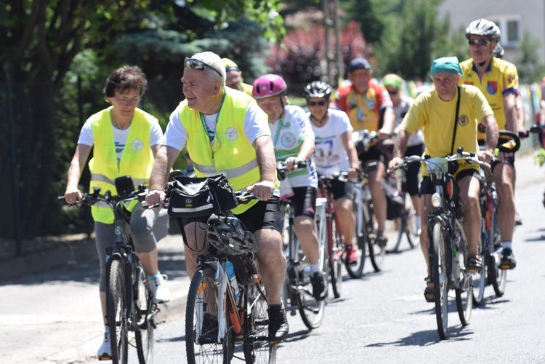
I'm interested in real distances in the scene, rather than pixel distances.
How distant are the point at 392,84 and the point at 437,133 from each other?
9534 millimetres

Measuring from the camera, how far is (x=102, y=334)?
1705 cm

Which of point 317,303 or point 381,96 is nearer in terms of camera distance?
point 317,303

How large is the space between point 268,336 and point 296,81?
6484 centimetres

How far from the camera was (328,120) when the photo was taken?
66.7 feet

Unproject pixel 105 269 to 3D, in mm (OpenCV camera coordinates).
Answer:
(-1027, 539, 13570)

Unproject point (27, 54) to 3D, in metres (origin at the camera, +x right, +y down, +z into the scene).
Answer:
(-3.25, -1.68, 29.16)

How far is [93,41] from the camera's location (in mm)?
29922

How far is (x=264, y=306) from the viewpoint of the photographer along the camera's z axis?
1305cm

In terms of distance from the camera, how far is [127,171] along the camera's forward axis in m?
14.9

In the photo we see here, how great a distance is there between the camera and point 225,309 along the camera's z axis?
39.0ft

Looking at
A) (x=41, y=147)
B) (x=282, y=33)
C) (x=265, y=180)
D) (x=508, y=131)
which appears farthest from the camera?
(x=282, y=33)

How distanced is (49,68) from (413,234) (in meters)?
4.96

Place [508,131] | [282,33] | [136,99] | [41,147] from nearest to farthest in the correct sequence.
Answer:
[136,99] < [508,131] < [41,147] < [282,33]

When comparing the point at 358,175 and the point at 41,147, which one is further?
the point at 41,147

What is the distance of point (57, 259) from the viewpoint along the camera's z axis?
2489 centimetres

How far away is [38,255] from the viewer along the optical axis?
24.4 meters

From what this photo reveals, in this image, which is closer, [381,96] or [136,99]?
[136,99]

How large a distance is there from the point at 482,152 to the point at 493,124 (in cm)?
22

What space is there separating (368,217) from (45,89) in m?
4.59

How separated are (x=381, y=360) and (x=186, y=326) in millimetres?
3148

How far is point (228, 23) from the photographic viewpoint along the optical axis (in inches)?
1313

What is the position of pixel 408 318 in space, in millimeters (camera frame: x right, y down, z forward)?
(1082, 1082, 17500)
